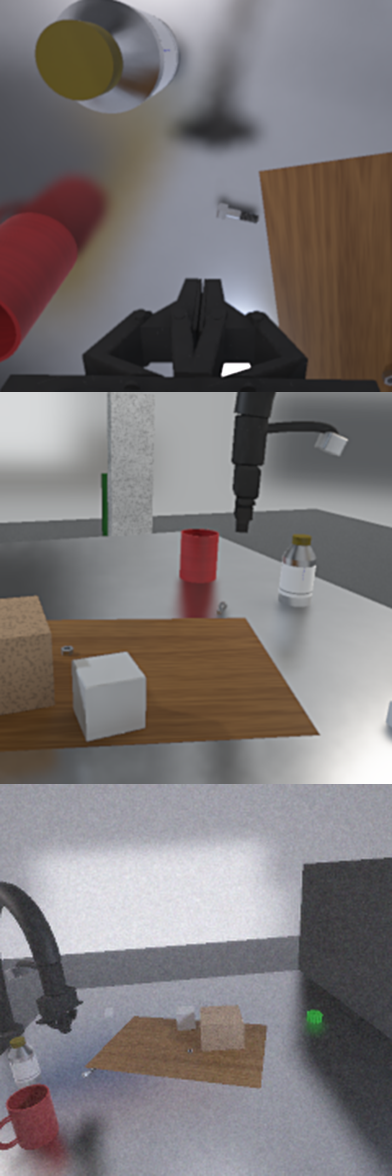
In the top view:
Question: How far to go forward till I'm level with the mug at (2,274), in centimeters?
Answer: 5.2 centimeters

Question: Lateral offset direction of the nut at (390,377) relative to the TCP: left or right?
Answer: Right

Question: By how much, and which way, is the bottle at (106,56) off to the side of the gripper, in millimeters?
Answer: Left: 36 millimeters

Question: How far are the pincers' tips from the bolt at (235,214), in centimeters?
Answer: 11.6 centimeters

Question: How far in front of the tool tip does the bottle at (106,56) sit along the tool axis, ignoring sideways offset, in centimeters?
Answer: 1.0 centimeters

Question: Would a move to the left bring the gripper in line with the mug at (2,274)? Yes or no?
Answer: Yes

